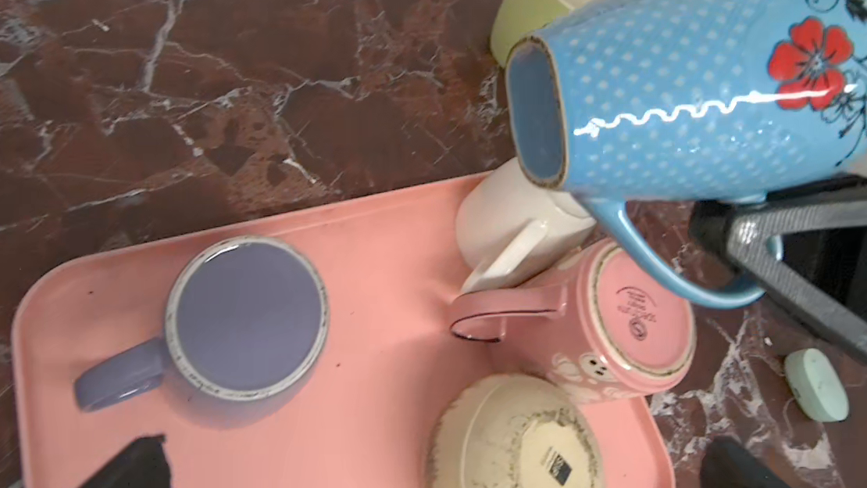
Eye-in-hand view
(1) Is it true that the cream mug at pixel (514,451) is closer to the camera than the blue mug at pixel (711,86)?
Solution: no
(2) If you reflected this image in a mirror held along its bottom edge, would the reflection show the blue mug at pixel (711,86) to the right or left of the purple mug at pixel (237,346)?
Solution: right
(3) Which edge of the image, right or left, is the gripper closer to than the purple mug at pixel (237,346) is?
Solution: right
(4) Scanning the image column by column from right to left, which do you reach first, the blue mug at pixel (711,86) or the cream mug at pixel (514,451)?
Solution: the blue mug
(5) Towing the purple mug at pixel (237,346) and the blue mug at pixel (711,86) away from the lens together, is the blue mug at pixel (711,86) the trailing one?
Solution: yes
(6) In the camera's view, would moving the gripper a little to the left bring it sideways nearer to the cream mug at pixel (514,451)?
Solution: no
